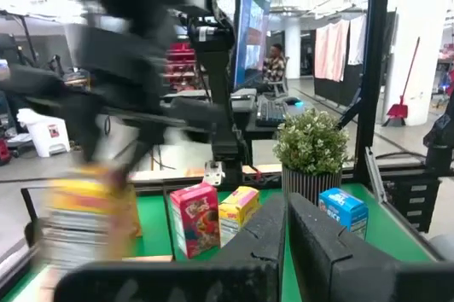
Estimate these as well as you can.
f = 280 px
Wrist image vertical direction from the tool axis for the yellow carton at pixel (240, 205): down
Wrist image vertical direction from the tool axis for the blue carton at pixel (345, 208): down
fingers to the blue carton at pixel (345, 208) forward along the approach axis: 27.9 centimeters
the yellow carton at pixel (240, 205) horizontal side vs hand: left
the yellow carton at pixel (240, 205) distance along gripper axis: 29.4 centimeters
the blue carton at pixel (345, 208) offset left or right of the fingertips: 11.9 centimeters right
